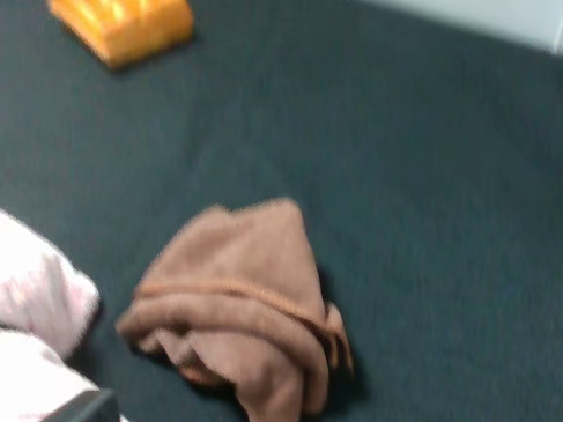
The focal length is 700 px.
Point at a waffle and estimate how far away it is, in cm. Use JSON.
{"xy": [118, 16], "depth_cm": 56.0}
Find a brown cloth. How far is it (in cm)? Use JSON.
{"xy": [236, 304], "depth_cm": 38.0}
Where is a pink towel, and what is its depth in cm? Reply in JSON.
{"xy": [35, 321], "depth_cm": 37.1}
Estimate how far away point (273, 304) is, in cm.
38.0
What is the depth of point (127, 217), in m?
0.475
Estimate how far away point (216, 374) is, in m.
0.389
